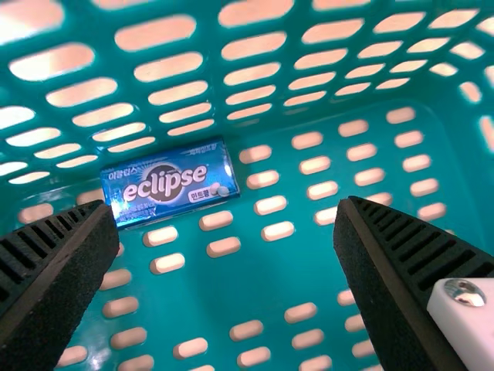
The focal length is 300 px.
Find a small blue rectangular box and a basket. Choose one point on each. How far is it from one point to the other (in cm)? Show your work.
Small blue rectangular box: at (177, 181), depth ~ 17.7 cm
Basket: at (335, 100), depth ~ 19.0 cm
Difference across the image ~ 10.9 cm
Depth difference = 19.0 - 17.7 = 1.3 cm
Total distance = sqrt(difference across the image**2 + depth difference**2) = sqrt(10.9**2 + 1.3**2) = 11.0 cm
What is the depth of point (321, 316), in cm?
19.9
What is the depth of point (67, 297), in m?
0.082
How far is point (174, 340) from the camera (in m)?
0.191
